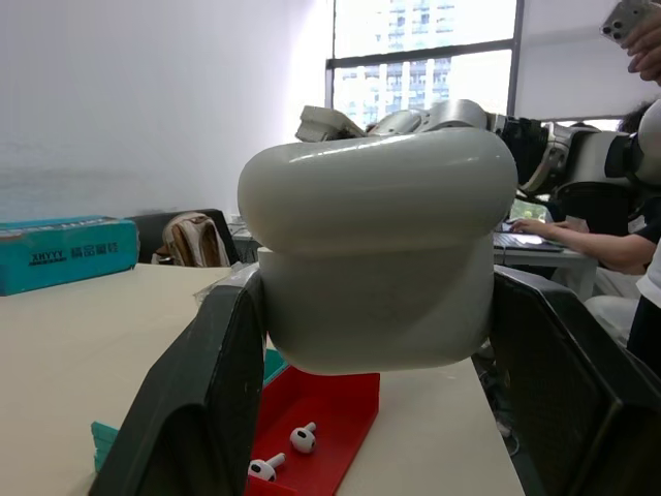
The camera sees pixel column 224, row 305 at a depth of 7.7 cm.
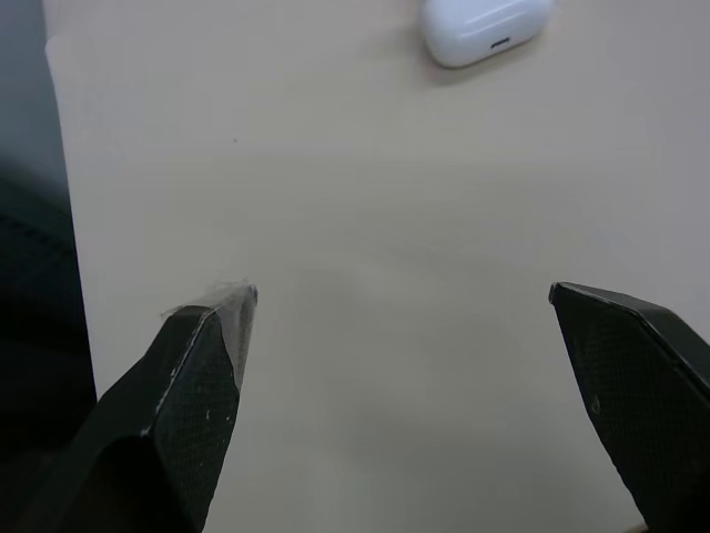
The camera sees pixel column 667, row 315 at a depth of 7.2 cm.
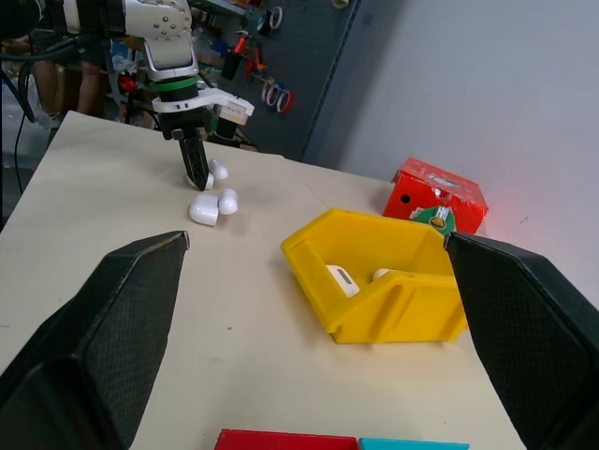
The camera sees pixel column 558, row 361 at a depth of 6.0 cm.
